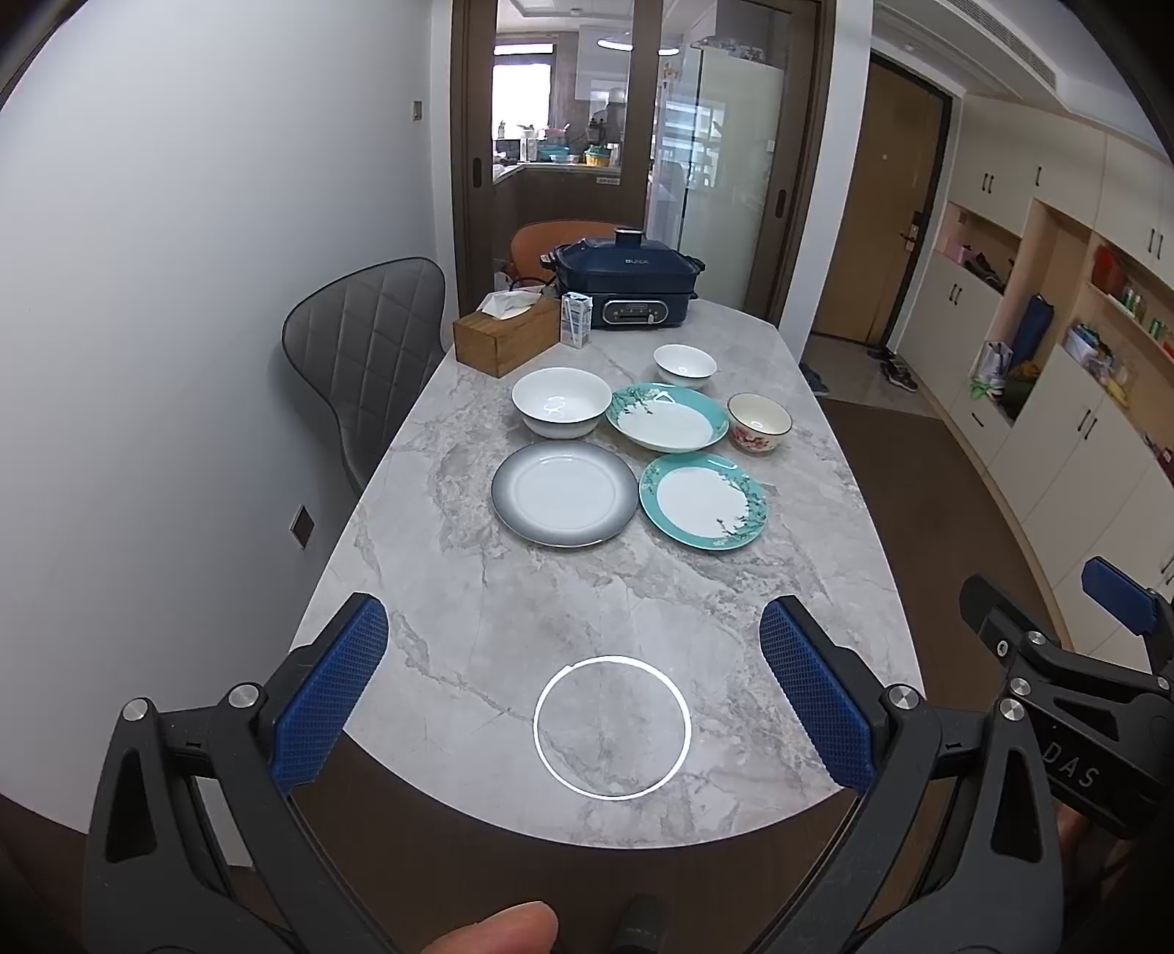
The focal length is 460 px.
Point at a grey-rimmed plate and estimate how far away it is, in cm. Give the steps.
Pixel: (563, 494)
Edges: (490, 494), (637, 494)
Span in the image = 637 - 490 = 147 px
Actual span ~ 20.1 cm
Depth = focal length * actual span / span in the image = 460 * 20.1 / 147 = 62.9 cm
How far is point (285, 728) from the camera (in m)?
0.062
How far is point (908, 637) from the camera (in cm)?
46.5
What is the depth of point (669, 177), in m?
1.768
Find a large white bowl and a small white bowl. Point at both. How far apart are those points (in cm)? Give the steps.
Large white bowl: at (562, 402), depth ~ 76.4 cm
Small white bowl: at (684, 365), depth ~ 83.4 cm
Difference across the image ~ 24.6 cm
Depth difference = 83.4 - 76.4 = 7.0 cm
Straight-line distance = sqrt(difference across the image**2 + depth difference**2) = sqrt(24.6**2 + 7.0**2) = 25.6 cm
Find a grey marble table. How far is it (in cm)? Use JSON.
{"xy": [470, 573], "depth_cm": 52.9}
